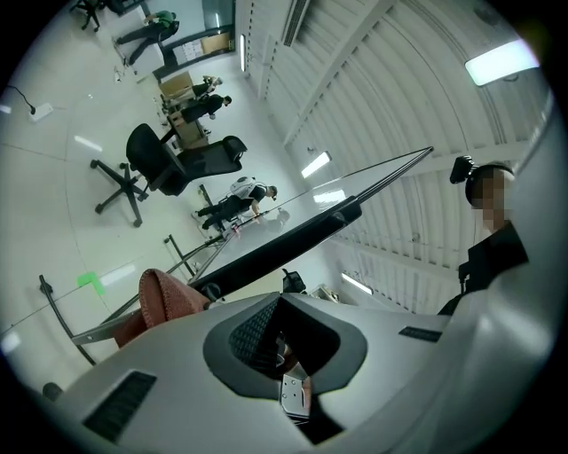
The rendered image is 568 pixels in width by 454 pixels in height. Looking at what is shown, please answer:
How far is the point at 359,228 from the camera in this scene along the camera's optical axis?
2.757 m

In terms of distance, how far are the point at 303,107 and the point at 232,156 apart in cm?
207.3

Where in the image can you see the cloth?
(163,301)

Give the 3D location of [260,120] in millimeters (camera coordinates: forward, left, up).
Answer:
(3458, 611, 3109)

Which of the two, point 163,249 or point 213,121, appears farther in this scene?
point 213,121

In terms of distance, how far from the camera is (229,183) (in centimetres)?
342.1

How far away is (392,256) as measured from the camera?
2023 mm

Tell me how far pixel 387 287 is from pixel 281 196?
145.46 inches

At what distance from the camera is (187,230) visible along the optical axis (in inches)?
70.11

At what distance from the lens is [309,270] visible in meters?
4.020

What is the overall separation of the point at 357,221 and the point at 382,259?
95.7 centimetres

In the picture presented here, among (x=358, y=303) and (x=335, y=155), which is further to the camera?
(x=358, y=303)

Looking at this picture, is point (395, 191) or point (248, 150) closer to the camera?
point (395, 191)

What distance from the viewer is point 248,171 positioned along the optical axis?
11.620 feet

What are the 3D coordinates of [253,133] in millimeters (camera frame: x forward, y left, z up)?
(3461, 797, 2615)

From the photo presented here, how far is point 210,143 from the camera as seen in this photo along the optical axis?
3.221 m

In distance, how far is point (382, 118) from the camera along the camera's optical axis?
119.9 cm

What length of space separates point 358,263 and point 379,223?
1.701 m
